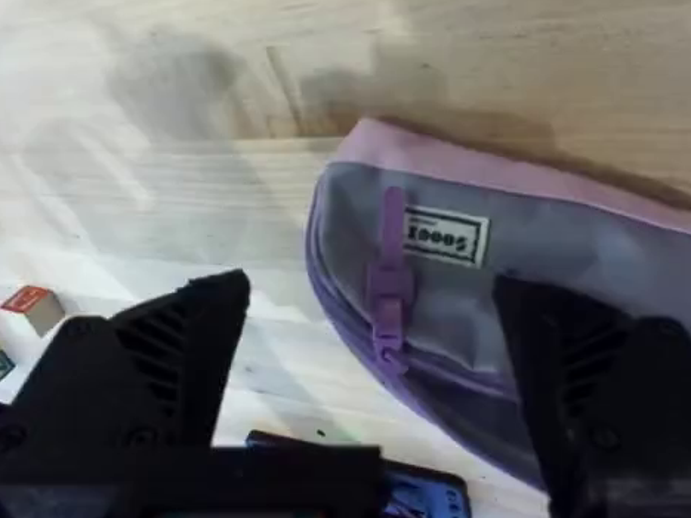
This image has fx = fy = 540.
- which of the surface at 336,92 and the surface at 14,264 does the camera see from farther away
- Probably the surface at 14,264.
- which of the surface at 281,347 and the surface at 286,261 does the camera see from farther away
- Probably the surface at 281,347.
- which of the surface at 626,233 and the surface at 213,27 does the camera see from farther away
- Probably the surface at 213,27.
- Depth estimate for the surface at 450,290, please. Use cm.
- Close to 21cm.
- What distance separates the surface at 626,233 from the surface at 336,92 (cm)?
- It's about 14cm.
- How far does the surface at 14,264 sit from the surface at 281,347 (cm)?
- ~25cm
